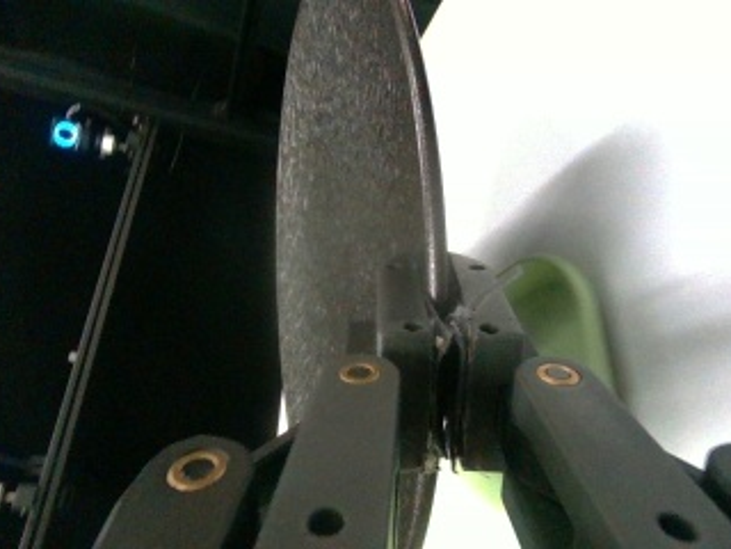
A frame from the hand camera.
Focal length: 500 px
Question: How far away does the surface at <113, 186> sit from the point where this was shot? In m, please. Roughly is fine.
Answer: Roughly 1.35 m.

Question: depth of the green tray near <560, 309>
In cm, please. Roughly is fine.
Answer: Looks like 19 cm.

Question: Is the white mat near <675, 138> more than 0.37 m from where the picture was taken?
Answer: no

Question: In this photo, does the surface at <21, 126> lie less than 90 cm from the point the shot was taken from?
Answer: no

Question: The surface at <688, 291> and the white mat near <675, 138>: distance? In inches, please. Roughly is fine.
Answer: Estimated: 2 in.

